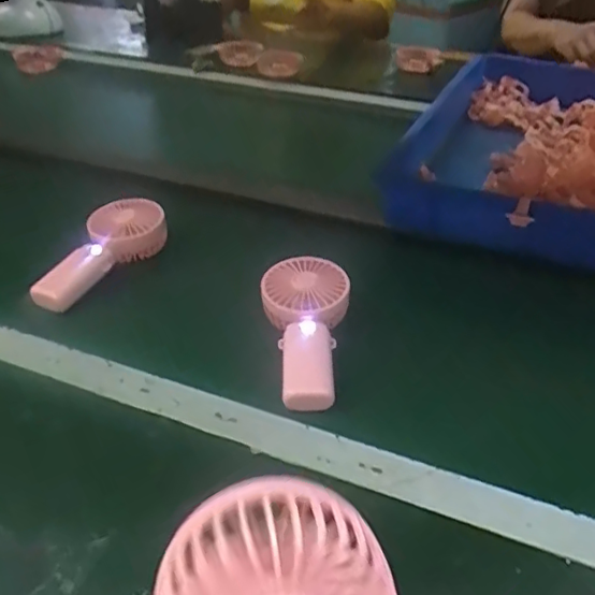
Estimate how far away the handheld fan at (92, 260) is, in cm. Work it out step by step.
Endpoints: (30, 296), (164, 210)
Actual size ≈ 18.3 cm
Apparent size = √((164 - 30)² + (296 - 210)²) = 159 px
Focal length ≈ 640 px
Distance from the camera = focal length · actual size / apparent size = 640 · 18.3 / 159 = 73.7 cm
